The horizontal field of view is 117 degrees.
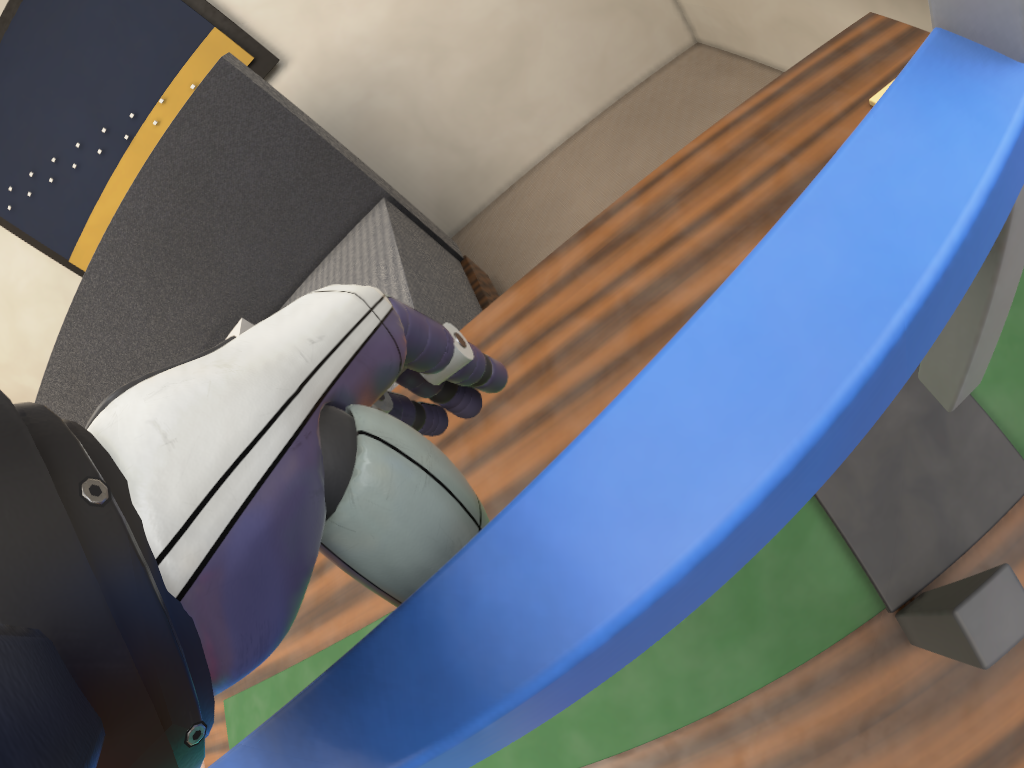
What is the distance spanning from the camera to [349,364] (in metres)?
0.094

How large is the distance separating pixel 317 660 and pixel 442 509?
54.4 cm

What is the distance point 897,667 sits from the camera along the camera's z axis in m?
0.209

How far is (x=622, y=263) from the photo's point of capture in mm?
489

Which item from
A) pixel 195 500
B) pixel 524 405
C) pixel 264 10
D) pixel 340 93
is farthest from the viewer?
pixel 340 93

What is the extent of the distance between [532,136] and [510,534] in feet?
7.249

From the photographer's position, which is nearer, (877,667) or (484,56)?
(877,667)

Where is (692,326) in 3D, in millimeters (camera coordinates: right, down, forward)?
(23, -7, 61)

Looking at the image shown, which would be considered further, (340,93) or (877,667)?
(340,93)

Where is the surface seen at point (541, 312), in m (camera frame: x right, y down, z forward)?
(0.031, -0.076, 0.528)

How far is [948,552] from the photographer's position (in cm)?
20.7

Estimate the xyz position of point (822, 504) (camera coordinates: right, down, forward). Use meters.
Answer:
(0.198, 0.077, 0.273)

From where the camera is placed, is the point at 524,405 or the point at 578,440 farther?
the point at 524,405

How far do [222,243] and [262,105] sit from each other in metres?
0.480

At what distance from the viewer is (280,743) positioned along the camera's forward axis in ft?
0.236

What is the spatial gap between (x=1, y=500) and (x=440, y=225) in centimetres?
227.1

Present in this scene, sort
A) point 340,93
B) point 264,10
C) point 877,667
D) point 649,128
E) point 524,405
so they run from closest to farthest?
point 877,667 < point 524,405 < point 264,10 < point 340,93 < point 649,128

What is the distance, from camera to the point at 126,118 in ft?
4.213

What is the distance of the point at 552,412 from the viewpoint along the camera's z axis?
0.462 metres

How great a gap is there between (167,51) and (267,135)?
0.649m

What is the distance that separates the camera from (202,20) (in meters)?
1.173

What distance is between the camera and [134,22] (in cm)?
106.0

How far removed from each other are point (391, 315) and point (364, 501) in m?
0.057
